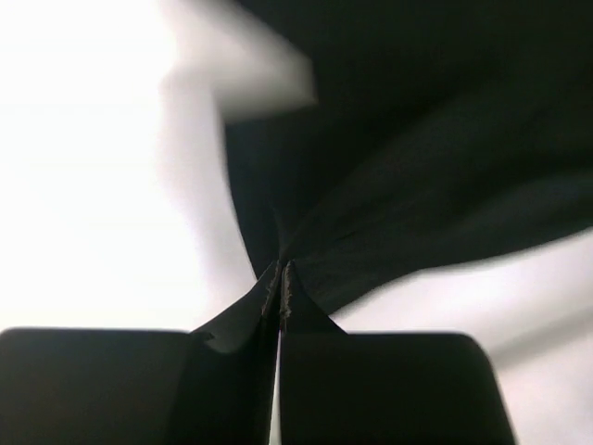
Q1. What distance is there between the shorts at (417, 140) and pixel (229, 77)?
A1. ~13.1 centimeters

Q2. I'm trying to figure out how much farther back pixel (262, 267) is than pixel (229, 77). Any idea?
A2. ~5.8 centimeters

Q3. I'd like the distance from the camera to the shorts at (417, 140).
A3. ~24.7 centimeters

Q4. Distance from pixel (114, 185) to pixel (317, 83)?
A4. ~15.0 centimeters

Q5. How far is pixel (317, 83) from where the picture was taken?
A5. ~23.5 centimeters

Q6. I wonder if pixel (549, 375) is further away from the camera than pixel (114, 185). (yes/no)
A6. yes

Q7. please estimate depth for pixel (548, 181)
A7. ~26.7 centimeters

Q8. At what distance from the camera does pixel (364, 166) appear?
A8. ~25.0 centimeters

